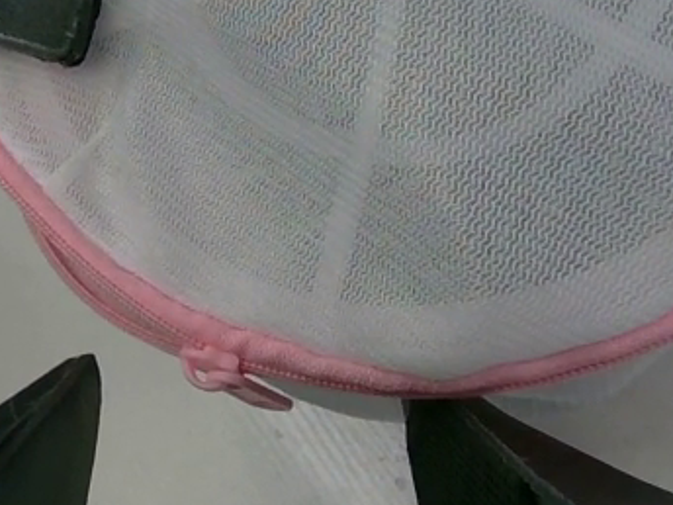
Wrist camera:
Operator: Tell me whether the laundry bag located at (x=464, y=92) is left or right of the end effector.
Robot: right
